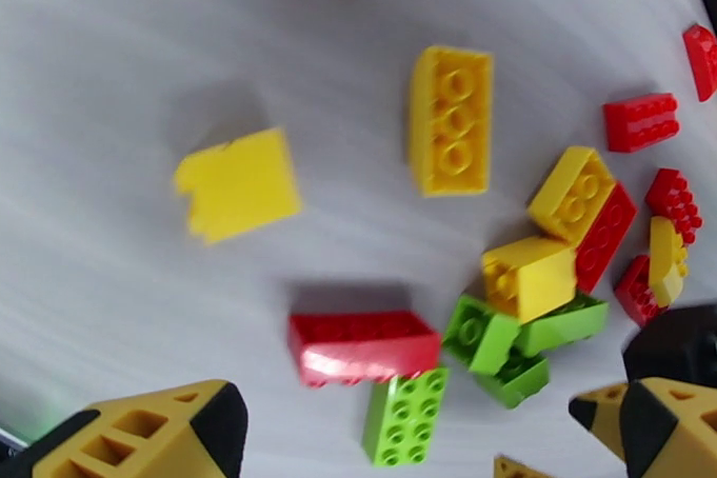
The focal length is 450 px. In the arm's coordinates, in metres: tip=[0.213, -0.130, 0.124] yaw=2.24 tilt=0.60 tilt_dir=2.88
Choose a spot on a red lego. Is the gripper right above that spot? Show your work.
Red lego: pixel (347, 349)
Going straight down, the gripper lands at: (297, 283)
Gap right in the image ≈ 0.012 m
Gap up in the image ≈ -0.020 m
Image right, in the arm's axes = (cos(yaw), sin(yaw)) = (cos(2.24), sin(2.24)) = (-0.620, 0.784)
Image up, in the arm's axes = (-sin(yaw), cos(yaw)) = (-0.784, -0.620)
Move = gap right × image right + gap up × image up = 0.012 × (-0.620, 0.784) + (-0.020) × (-0.784, -0.620) = (0.008, 0.022) m
Goal = tip + move = (0.213, -0.130) + (0.008, 0.022) = (0.221, -0.108) m
Length of the move = √(0.008² + 0.022²) = 0.023 m
Lined up (within 0.02 m)? 0.023 ≥ 0.02, so no
